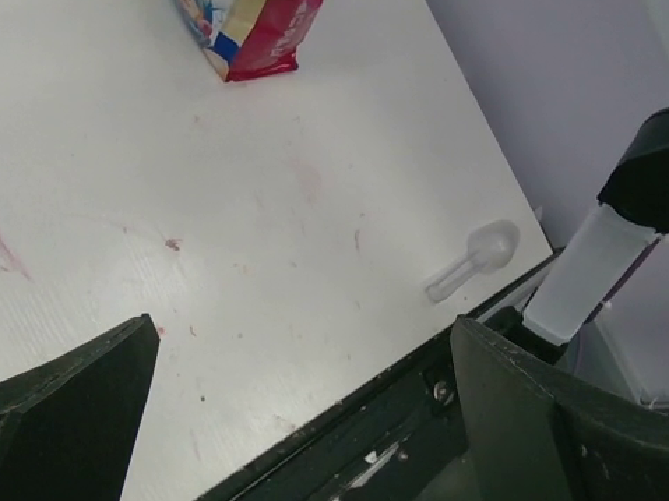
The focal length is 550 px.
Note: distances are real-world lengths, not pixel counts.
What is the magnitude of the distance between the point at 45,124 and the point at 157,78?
13.4 cm

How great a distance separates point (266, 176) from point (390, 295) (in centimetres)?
21.3

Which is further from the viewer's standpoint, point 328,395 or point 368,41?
point 368,41

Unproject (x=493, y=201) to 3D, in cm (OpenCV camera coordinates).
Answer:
(24.4, -7.5, 84.5)

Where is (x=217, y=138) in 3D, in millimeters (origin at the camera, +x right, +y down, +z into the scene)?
(-135, -128, 627)

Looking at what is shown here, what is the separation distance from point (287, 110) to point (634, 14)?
0.472 metres

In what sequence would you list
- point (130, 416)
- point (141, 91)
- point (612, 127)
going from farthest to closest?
point (612, 127), point (141, 91), point (130, 416)

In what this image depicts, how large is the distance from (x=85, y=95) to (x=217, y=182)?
16.0cm

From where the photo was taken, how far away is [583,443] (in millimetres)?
77

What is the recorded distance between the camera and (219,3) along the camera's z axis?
577 millimetres

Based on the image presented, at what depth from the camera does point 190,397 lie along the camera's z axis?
53.1cm

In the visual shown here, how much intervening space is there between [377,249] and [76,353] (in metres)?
0.599

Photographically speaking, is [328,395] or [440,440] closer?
[328,395]

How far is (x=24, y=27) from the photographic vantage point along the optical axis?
21.72 inches

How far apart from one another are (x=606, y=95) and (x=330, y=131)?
1.321 ft

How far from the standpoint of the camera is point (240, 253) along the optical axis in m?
0.603

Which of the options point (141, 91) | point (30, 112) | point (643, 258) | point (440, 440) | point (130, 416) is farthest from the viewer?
point (440, 440)

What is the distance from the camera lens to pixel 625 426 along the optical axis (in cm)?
7.8

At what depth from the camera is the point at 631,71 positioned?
74.7 cm

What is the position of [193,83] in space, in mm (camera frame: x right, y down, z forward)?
(-164, -194, 633)

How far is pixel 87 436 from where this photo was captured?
10.5 cm

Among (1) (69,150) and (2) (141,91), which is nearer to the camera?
(1) (69,150)

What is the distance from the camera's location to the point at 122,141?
22.45 inches
